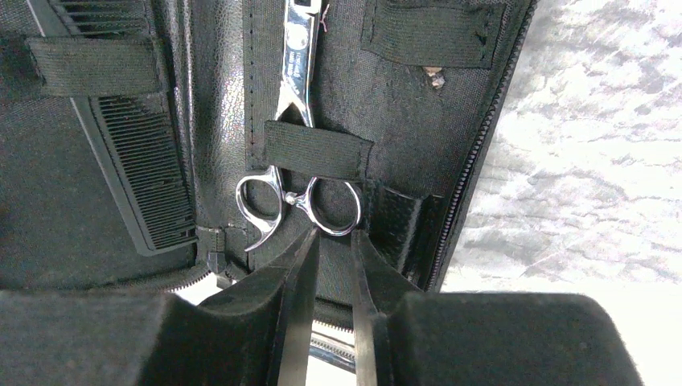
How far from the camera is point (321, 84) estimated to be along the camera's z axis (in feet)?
0.42

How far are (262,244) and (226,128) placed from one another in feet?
0.19

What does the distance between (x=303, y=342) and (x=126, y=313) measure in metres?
0.07

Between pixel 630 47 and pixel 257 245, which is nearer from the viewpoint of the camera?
pixel 630 47

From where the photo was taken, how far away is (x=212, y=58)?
0.422ft

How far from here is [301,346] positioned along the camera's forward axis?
0.09 metres

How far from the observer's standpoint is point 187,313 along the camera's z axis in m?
0.04

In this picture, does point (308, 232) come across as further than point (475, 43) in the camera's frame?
Yes

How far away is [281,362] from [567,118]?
11.6 cm

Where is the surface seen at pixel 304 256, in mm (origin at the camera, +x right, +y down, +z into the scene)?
(-13, 20, 106)

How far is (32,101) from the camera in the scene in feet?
0.37

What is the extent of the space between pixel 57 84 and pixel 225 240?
89mm

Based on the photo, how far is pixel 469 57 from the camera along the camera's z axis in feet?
0.36

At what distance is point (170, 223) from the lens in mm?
158

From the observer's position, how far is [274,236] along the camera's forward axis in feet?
0.53

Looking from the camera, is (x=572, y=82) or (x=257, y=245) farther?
(x=257, y=245)

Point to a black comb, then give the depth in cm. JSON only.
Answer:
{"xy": [137, 162], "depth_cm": 13.7}

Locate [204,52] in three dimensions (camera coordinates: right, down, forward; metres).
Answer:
(-0.053, -0.051, 0.128)
